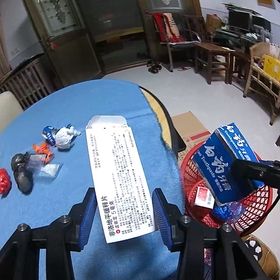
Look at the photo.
**Question:** In three-dimensional space, how far apart are the blue table seen at x=75, y=109 and the white medicine box seen at x=120, y=176? (Unit: meters) Round it. Number only.
**Answer:** 0.43

**Question:** Tell me which of the white-blue crumple seen at x=63, y=137 and the white medicine box seen at x=120, y=176 is more distant from the lens.
**Answer:** white-blue crumple

**Question:** Report the depth value at the toothpaste box seen at x=225, y=167. (Unit: meters) Round it. Number only.
**Answer:** 0.15

**Question:** Could you work out the distance between the orange scrap seen at x=42, y=147 and the black wad seen at x=21, y=171? (Unit: meters) Round it. Number only.
**Answer:** 0.09

**Question:** Please tell me the depth of the red wrapper seen at x=3, y=181 as seen from the camera. (Unit: meters) Round it. Number only.
**Answer:** 0.25

**Question:** How long would a straight line from the white-blue crumple seen at x=63, y=137 to the red wrapper seen at x=3, y=181 be? (Unit: meters) Round it. Number only.
**Answer:** 0.23

